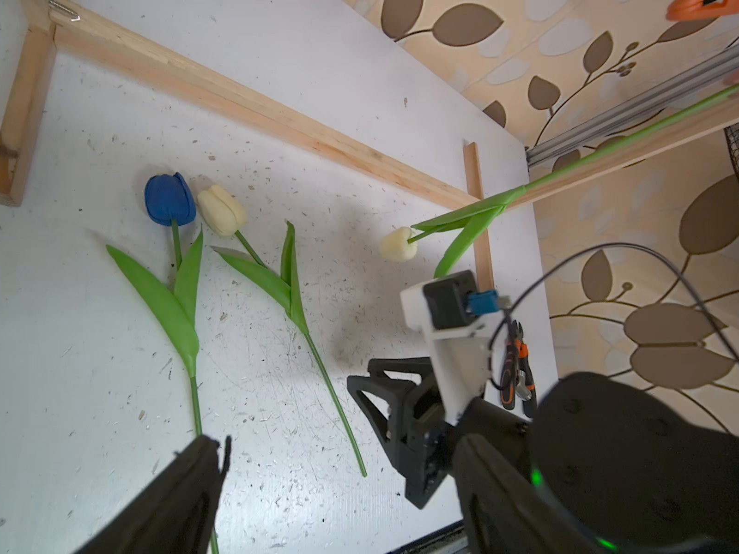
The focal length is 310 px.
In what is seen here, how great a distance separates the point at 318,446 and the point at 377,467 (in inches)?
3.37

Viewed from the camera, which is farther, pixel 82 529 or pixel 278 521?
pixel 278 521

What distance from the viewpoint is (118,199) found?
0.787 ft

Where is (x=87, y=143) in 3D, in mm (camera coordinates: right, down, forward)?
(-233, -103, 232)

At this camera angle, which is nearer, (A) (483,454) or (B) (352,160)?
(A) (483,454)

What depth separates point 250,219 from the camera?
31.2 cm

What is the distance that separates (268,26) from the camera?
374 millimetres

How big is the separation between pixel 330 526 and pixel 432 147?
1.753ft

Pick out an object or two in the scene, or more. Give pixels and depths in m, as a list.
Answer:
- cream tulip [221, 210]: 0.278 m
- blue tulip [169, 199]: 0.247 m

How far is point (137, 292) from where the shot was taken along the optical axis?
9.32 inches

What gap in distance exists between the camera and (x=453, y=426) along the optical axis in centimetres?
23.0

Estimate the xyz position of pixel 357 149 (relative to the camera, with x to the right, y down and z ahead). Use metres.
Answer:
(-0.017, -0.147, 0.379)

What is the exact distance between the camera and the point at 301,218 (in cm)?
35.3

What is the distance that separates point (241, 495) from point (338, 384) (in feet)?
0.43

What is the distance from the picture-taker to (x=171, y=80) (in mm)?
270

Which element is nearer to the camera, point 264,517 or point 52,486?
point 52,486

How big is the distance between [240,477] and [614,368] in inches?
30.52

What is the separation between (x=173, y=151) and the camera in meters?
0.28
